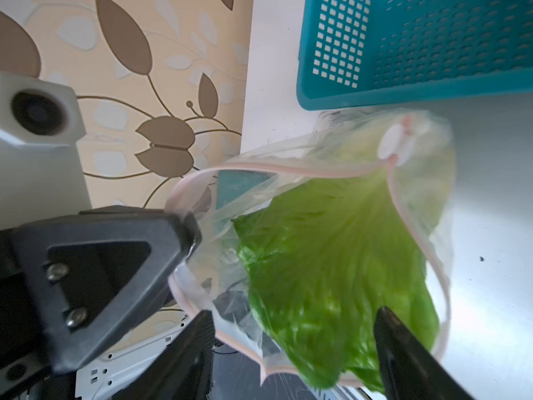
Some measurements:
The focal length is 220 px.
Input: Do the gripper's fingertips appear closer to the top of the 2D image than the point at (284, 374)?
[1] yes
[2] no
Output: [1] yes
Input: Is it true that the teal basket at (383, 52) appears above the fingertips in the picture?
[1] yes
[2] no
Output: [1] yes
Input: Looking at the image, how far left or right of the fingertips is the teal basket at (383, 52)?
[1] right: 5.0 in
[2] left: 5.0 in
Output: [1] right: 5.0 in
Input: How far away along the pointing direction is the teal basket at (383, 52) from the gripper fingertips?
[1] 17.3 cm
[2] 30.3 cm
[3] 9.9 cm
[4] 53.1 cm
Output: [2] 30.3 cm
